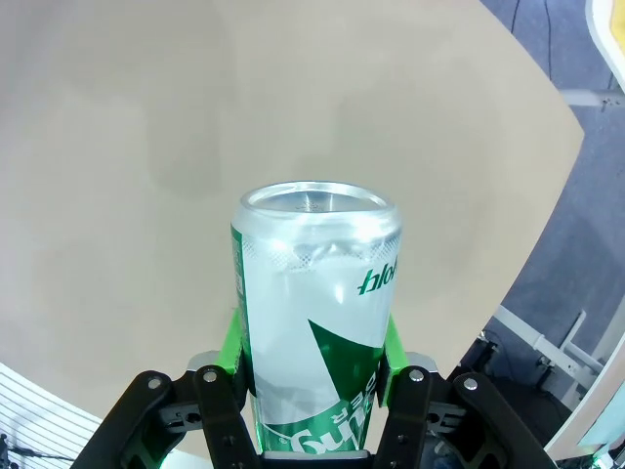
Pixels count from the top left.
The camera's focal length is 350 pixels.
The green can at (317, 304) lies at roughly 3.8 inches from the camera.
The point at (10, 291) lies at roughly 9.9 inches from the camera.
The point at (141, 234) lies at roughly 10.7 inches from the camera.
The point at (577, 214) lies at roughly 58.9 inches from the camera.
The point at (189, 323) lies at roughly 12.0 inches from the camera.
